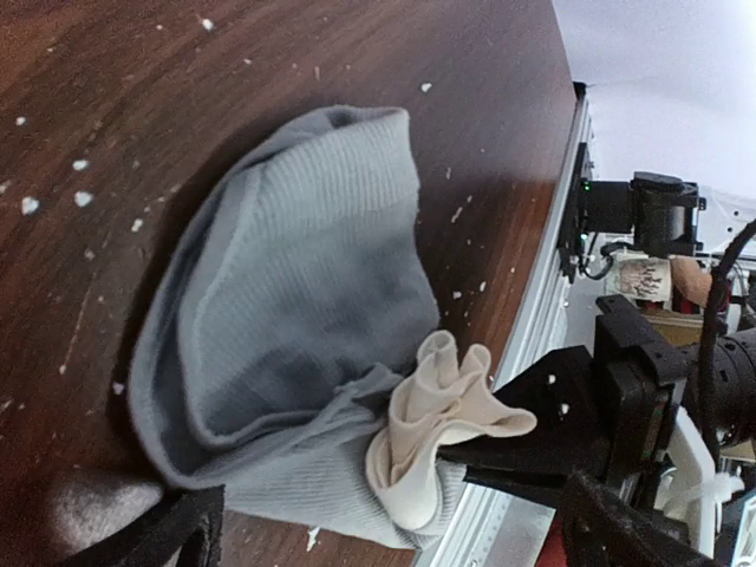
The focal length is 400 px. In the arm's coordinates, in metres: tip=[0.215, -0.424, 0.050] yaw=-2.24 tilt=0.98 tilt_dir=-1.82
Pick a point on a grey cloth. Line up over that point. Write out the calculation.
Grey cloth: at (292, 313)
Going straight down, the gripper lands at: (312, 462)
Error right in the picture ≈ 0.000 m
Error up in the picture ≈ 0.045 m
Picture right, in the arm's axes = (cos(yaw), sin(yaw)) = (cos(-2.24), sin(-2.24)) = (-0.620, -0.784)
Picture up, in the arm's axes = (-sin(yaw), cos(yaw)) = (0.784, -0.620)
Move = error right · picture right + error up · picture up = 0.000 · (-0.620, -0.784) + 0.045 · (0.784, -0.620) = (0.035, -0.028) m
Target = tip + move = (0.215, -0.424) + (0.035, -0.028) = (0.250, -0.452) m
Distance to move = √(0.035² + (-0.028)²) = 0.045 m
Already lined up (within 0.02 m)? 0.045 ≥ 0.02, so no
